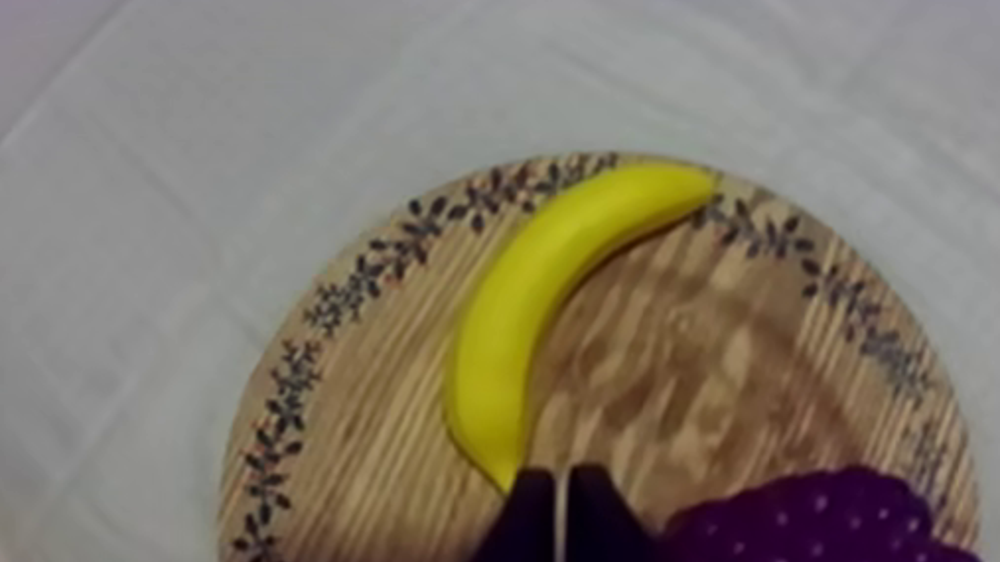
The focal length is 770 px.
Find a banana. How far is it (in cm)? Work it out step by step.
Pixel: (537, 300)
Opposite edges: (453, 440), (647, 162)
Apparent span = √((647 - 453)² + (440 - 162)²) = 339 px
Physical span ≈ 13.9 cm
Distance = focal length × physical span / apparent span = 770 × 13.9 / 339 = 31.6 cm
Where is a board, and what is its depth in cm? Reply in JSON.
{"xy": [330, 490], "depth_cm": 31.2}
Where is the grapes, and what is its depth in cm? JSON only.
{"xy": [815, 559], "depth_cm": 25.6}
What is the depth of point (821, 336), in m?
0.317
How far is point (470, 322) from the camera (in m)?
0.300
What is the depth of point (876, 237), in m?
0.334
